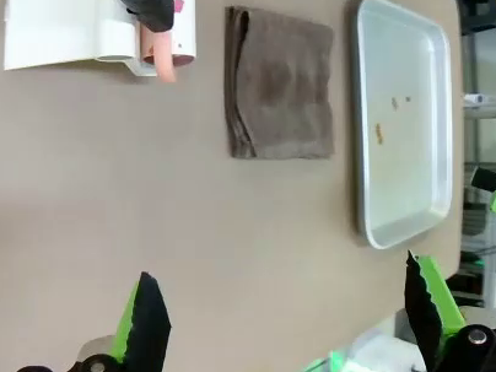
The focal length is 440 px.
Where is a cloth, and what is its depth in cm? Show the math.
Position in the image: (278, 66)
Edges: (279, 15), (279, 158)
Size in pixels = 158 - 15 = 143 px
Actual size ≈ 16.0 cm
Distance from the camera = focal length × actual size / size in pixels = 440 × 16.0 / 143 = 49.2 cm
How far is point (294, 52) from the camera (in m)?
0.50
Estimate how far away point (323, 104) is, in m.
0.55
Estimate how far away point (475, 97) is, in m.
1.93
